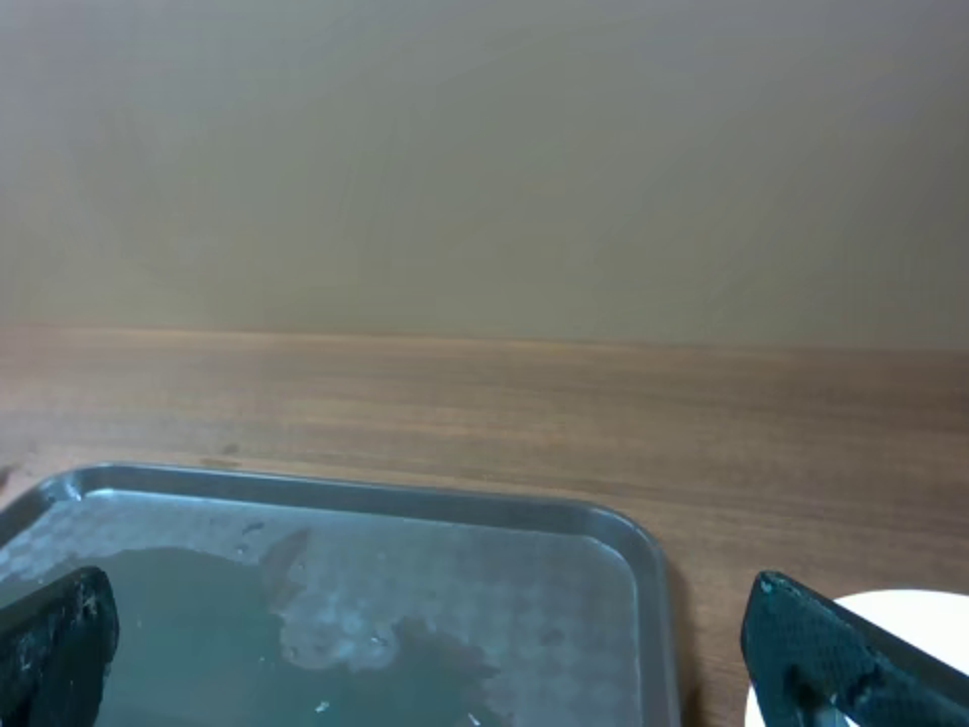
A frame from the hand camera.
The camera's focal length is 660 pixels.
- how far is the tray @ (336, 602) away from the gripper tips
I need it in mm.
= 266
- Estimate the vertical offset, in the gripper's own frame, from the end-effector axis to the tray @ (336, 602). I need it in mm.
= 184 down
